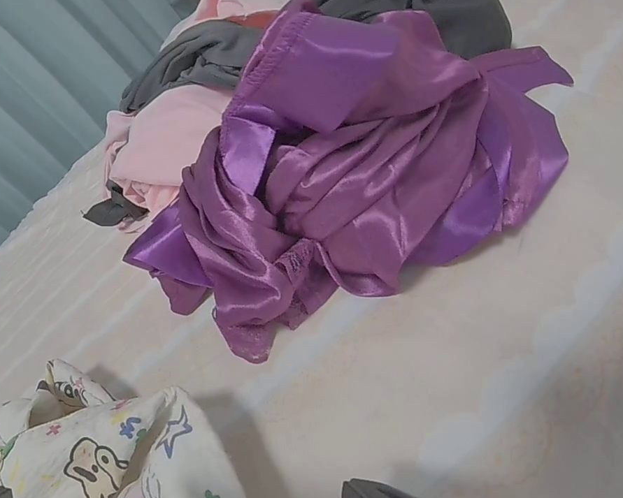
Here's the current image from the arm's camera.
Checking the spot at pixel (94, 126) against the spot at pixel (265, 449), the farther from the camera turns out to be the spot at pixel (94, 126).
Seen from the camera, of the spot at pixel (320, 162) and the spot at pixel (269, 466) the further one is the spot at pixel (320, 162).
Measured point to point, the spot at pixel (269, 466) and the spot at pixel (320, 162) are 13 centimeters apart.
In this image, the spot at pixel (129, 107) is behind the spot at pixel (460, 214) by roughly 16 centimeters.
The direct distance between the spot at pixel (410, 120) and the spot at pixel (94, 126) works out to 139 centimeters.
